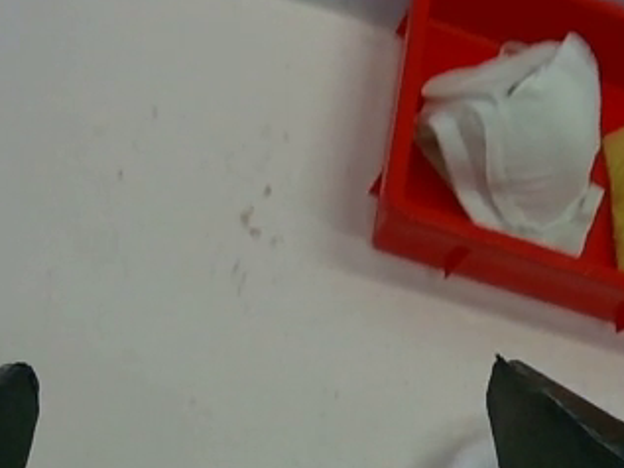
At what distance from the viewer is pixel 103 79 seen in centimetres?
58.3

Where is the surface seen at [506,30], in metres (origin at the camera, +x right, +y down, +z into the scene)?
(0.178, -0.186, 0.702)

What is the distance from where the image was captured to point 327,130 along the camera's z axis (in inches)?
24.26

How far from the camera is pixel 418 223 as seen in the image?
50.8 centimetres

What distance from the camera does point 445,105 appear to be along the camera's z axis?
1.905 ft

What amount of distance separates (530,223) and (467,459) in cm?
21.0

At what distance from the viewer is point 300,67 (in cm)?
64.2

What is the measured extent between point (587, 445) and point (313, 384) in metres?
0.414

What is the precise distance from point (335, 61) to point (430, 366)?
27.5cm

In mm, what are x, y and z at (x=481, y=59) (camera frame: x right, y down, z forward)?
(155, -159, 703)

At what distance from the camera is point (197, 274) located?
524mm

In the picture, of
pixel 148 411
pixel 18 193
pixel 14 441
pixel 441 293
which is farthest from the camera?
pixel 441 293

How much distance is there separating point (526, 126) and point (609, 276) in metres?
0.122

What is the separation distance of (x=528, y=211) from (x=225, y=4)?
12.03 inches

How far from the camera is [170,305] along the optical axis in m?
0.507

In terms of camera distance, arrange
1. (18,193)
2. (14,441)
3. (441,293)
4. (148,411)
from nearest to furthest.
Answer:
(14,441)
(148,411)
(18,193)
(441,293)

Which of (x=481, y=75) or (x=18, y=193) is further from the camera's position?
(x=481, y=75)

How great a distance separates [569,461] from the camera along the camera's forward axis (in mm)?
106

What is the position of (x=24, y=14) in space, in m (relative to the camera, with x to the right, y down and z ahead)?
(-0.222, -0.169, 0.592)

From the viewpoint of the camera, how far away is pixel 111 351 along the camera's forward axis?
0.481 metres

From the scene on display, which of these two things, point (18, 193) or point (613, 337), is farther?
point (613, 337)

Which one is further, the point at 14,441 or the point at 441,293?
the point at 441,293

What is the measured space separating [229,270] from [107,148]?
127 mm
